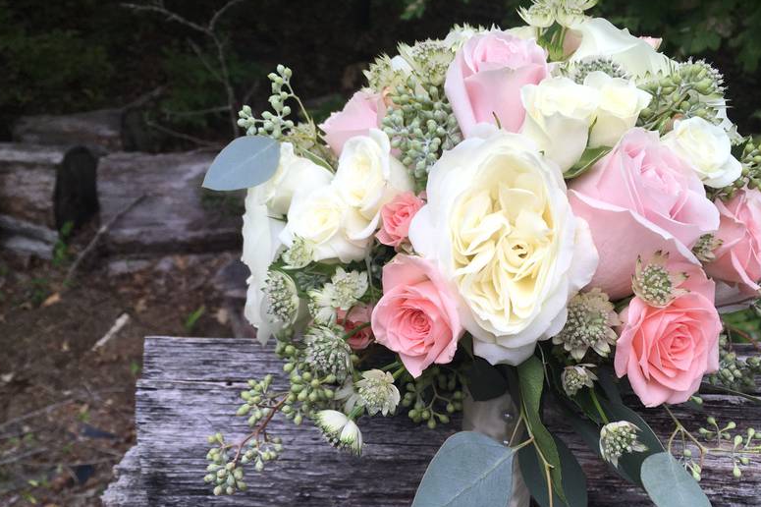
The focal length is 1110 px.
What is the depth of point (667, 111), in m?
0.514
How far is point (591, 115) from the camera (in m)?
0.480
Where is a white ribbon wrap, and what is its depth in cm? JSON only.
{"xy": [519, 501], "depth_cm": 59.2}
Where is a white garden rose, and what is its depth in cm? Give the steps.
Pixel: (504, 243)
Endpoints: (480, 131), (531, 353)
Apparent span = √((531 - 480)² + (353 - 131)²) = 228 px
Actual span ≈ 9.6 cm
Depth = focal length × actual span / apparent span = 1110 × 9.6 / 228 = 46.7 cm
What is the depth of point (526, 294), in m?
0.467
